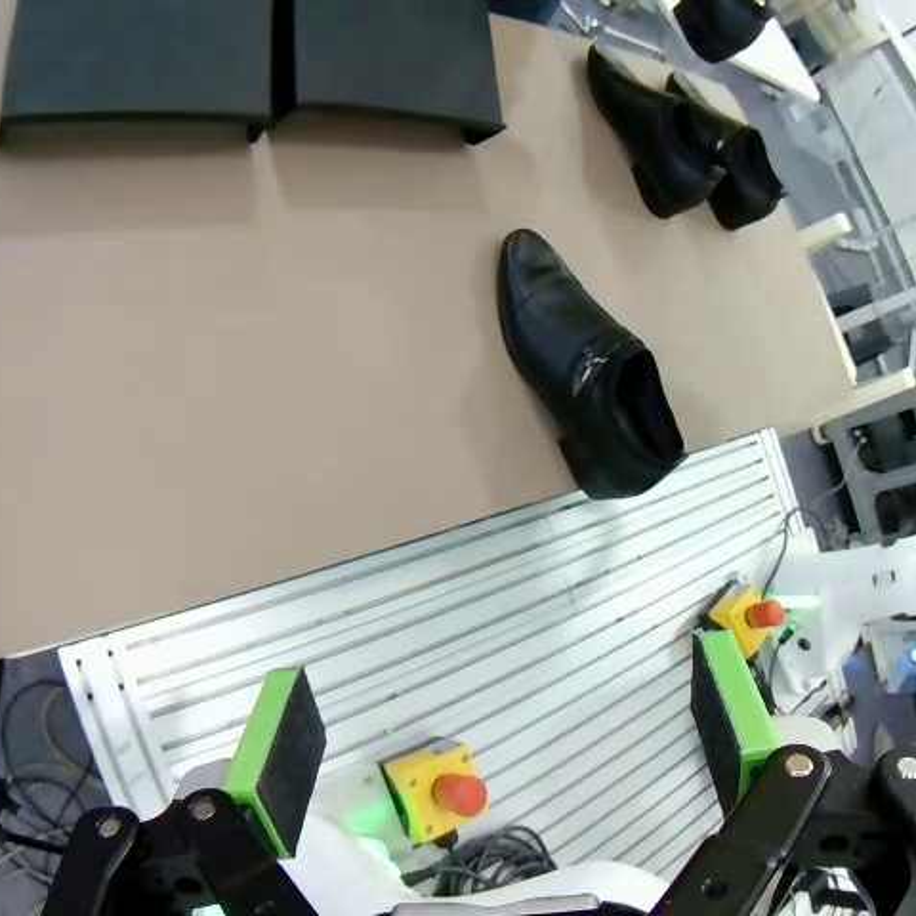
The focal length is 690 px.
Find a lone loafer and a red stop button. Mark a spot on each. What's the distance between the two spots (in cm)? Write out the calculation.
Lone loafer: pixel (590, 363), depth ≈ 58.4 cm
Red stop button: pixel (453, 792), depth ≈ 55.3 cm
Difference across the image ≈ 38.8 cm
Depth difference = 58.4 - 55.3 = 3.1 cm
Distance = sqrt(difference across the image^2 + depth difference^2) = sqrt(38.8^2 + 3.1^2) = 38.9 cm
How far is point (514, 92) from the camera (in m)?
0.727
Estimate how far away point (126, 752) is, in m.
0.488
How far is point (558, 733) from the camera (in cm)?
73.6
